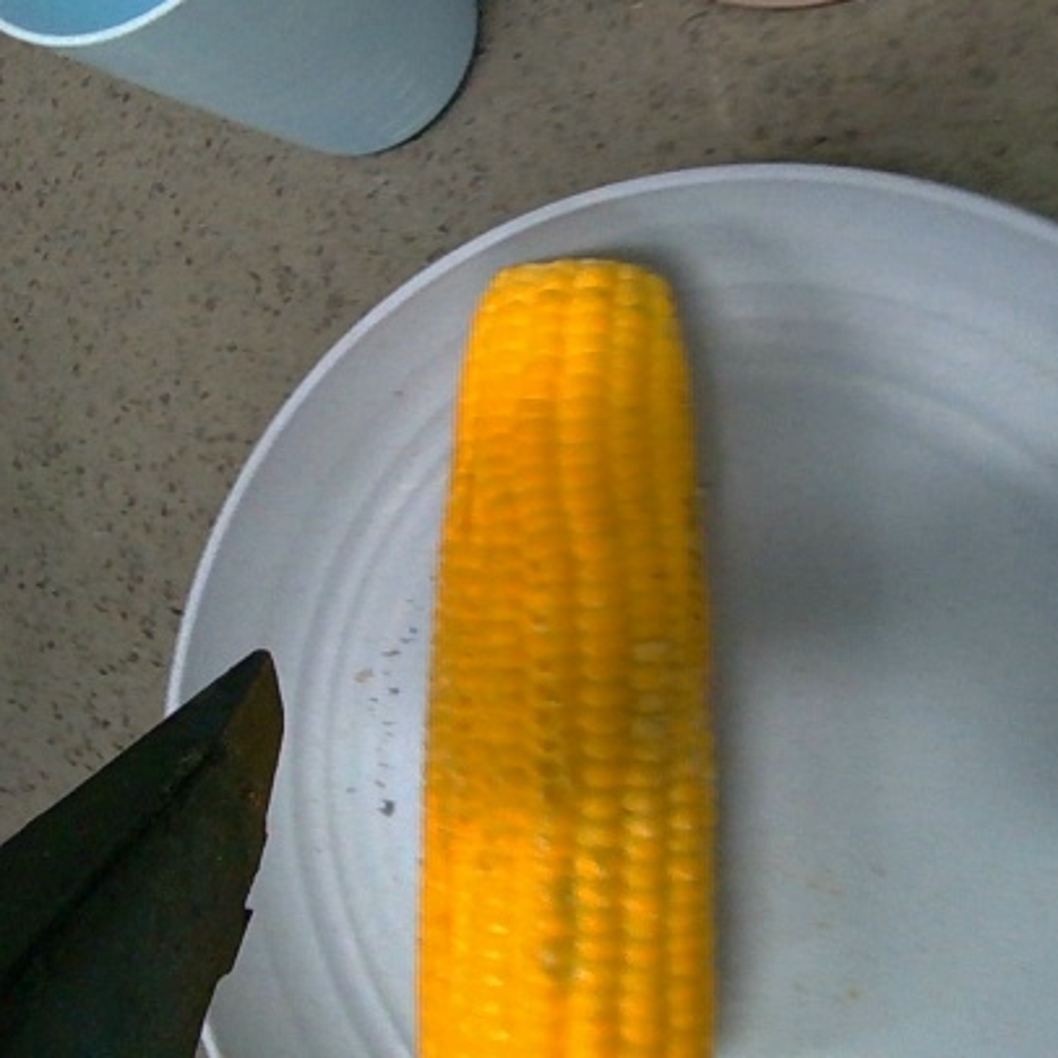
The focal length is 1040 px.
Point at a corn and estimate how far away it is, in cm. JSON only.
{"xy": [564, 942], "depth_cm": 15.5}
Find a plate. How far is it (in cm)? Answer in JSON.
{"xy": [999, 470], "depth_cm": 18.1}
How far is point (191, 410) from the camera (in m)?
0.25
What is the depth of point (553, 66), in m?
0.22
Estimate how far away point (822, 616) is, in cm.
18.9
